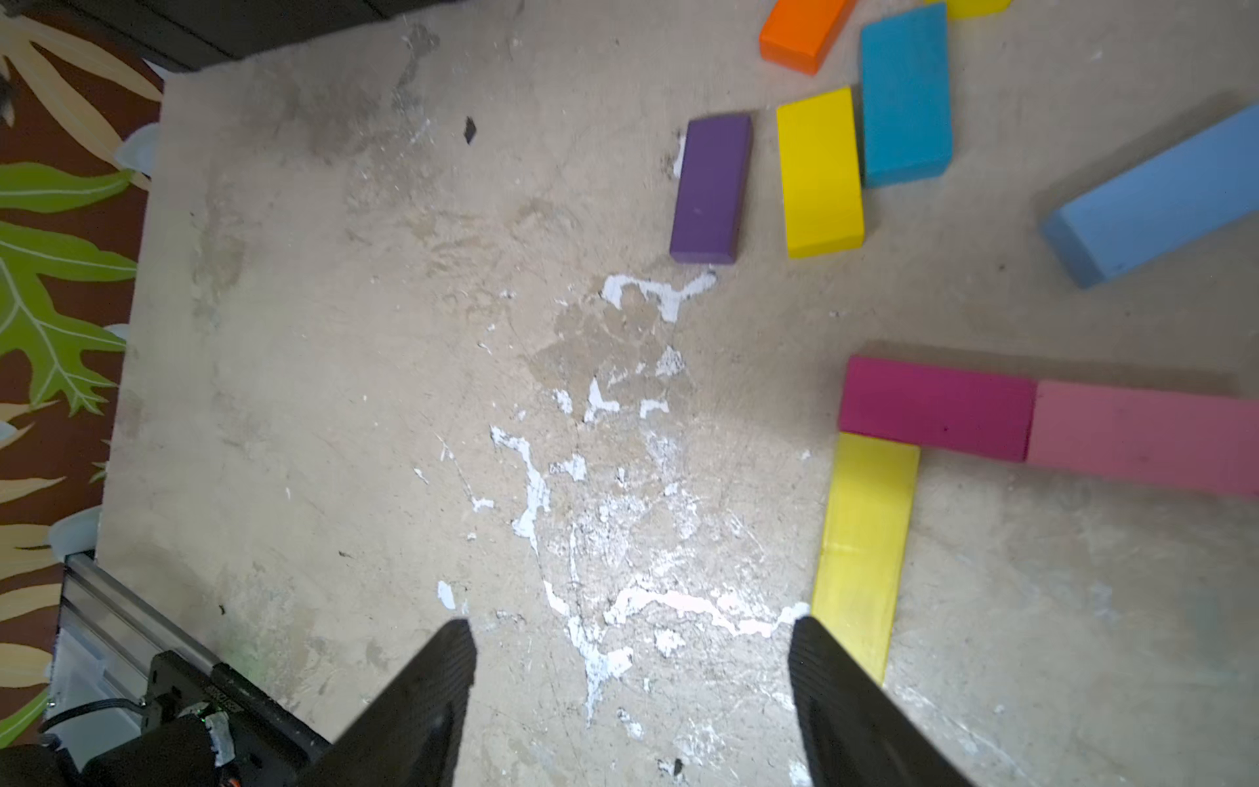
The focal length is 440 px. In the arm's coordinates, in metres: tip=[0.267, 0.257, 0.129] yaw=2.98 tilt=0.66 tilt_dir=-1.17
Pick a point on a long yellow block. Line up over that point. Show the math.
Long yellow block: at (862, 546)
Spot straight below the gripper: (729, 530)
Error right in the picture ≈ 0.055 m
Error up in the picture ≈ 0.001 m
Picture right, in the arm's axes = (cos(yaw), sin(yaw)) = (cos(2.98), sin(2.98)) = (-0.987, 0.161)
Picture up, in the arm's axes = (-sin(yaw), cos(yaw)) = (-0.161, -0.987)
Move = error right × picture right + error up × picture up = 0.055 × (-0.987, 0.161) + 0.001 × (-0.161, -0.987) = (-0.054, 0.008) m
Target = tip + move = (0.267, 0.257) + (-0.054, 0.008) = (0.213, 0.265) m
Length of the move = √((-0.054)² + 0.008²) = 0.055 m
Lined up to begin with (within 0.02 m)? 0.055 ≥ 0.02, so no
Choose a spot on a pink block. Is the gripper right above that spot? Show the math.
Pink block: at (1145, 437)
Spot straight below the gripper: (729, 530)
Error right in the picture ≈ 0.138 m
Error up in the picture ≈ 0.043 m
Picture right, in the arm's axes = (cos(yaw), sin(yaw)) = (cos(2.98), sin(2.98)) = (-0.987, 0.161)
Picture up, in the arm's axes = (-sin(yaw), cos(yaw)) = (-0.161, -0.987)
Move = error right × picture right + error up × picture up = 0.138 × (-0.987, 0.161) + 0.043 × (-0.161, -0.987) = (-0.143, -0.020) m
Target = tip + move = (0.267, 0.257) + (-0.143, -0.020) = (0.124, 0.237) m
Length of the move = √((-0.143)² + (-0.020)²) = 0.144 m
Lined up (within 0.02 m)? 0.144 ≥ 0.02, so no
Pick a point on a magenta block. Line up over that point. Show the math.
Magenta block: at (936, 404)
Spot straight below the gripper: (729, 530)
Error right in the picture ≈ 0.081 m
Error up in the picture ≈ 0.053 m
Picture right, in the arm's axes = (cos(yaw), sin(yaw)) = (cos(2.98), sin(2.98)) = (-0.987, 0.161)
Picture up, in the arm's axes = (-sin(yaw), cos(yaw)) = (-0.161, -0.987)
Move = error right × picture right + error up × picture up = 0.081 × (-0.987, 0.161) + 0.053 × (-0.161, -0.987) = (-0.088, -0.039) m
Target = tip + move = (0.267, 0.257) + (-0.088, -0.039) = (0.179, 0.218) m
Length of the move = √((-0.088)² + (-0.039)²) = 0.096 m
Lined up to begin with (within 0.02 m)? 0.096 ≥ 0.02, so no
